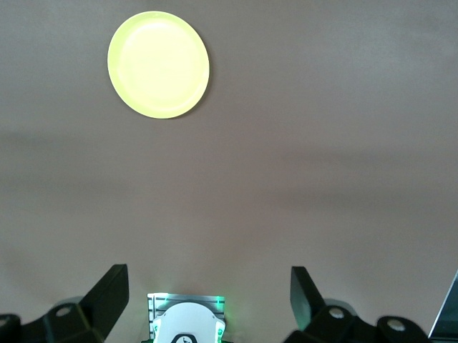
(1) Check whether the yellow plate measures more than 38 cm from side to side. (Y/N)
Solution: N
(2) Estimate the camera's range to the yellow plate.
Solution: 51.4 cm
